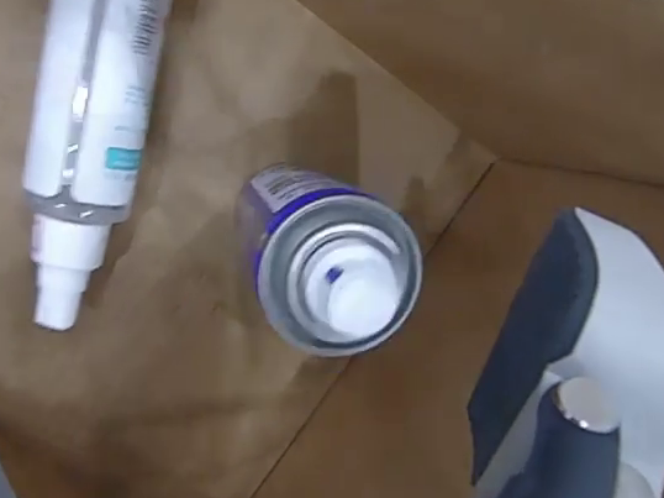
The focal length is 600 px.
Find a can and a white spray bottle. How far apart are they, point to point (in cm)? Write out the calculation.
Can: pixel (328, 270), depth: about 16.2 cm
White spray bottle: pixel (94, 84), depth: about 20.6 cm
Gap in the image plane: about 9.6 cm
Depth gap = 20.6 - 16.2 = 4.4 cm
Distance = sqrt(gap in the image plane^2 + depth gap^2) = sqrt(9.6^2 + 4.4^2) = 10.6 cm
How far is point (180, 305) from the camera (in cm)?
26.0
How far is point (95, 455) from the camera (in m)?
0.266
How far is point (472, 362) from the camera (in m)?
0.207
